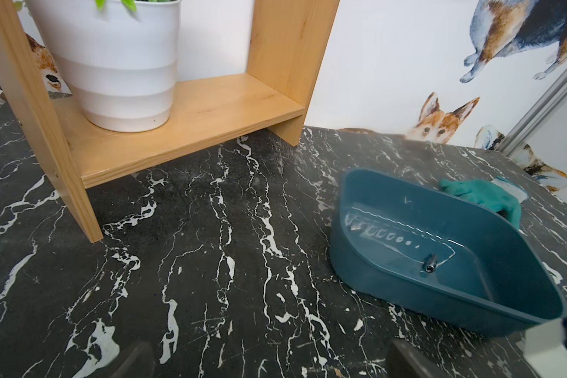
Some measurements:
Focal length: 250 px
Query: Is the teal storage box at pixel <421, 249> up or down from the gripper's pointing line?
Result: down
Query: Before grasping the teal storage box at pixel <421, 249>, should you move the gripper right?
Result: yes
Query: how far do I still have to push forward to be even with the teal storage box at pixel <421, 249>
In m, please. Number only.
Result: 0.23
